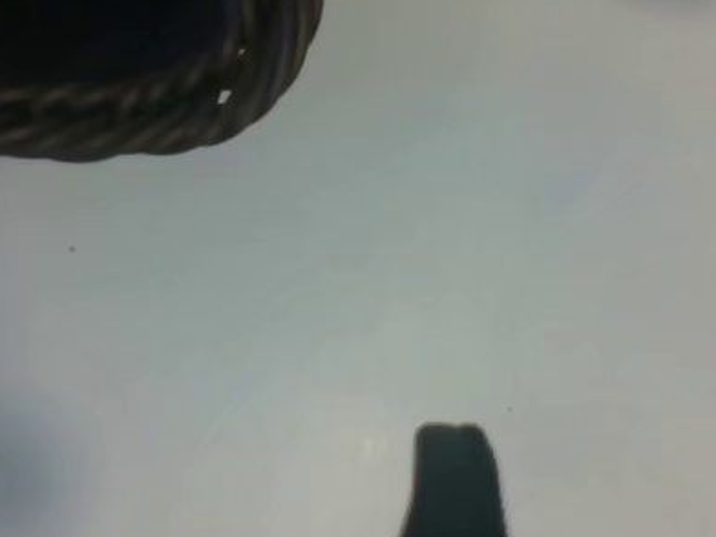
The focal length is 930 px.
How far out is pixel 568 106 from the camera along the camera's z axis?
11.60 inches

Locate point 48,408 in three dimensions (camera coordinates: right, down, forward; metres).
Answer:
(-0.108, 0.049, 0.328)

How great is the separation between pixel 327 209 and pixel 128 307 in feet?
0.253

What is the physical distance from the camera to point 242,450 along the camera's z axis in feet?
1.047

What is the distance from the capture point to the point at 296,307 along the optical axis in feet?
1.023

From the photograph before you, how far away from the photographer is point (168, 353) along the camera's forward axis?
319 millimetres

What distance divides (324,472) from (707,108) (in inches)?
6.59

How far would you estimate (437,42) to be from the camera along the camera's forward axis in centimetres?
29.8

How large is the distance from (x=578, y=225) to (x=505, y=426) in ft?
0.224

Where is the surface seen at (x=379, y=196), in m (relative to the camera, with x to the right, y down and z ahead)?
(0.007, -0.024, 0.305)

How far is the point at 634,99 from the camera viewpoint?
0.958 ft

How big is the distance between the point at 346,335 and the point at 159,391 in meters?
0.068

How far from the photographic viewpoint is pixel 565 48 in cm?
29.3

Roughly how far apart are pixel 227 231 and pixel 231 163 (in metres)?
0.023

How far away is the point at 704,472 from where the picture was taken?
299 mm

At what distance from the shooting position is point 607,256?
29.7 centimetres

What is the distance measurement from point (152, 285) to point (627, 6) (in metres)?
0.178

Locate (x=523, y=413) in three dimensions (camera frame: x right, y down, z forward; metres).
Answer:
(0.052, 0.046, 0.305)
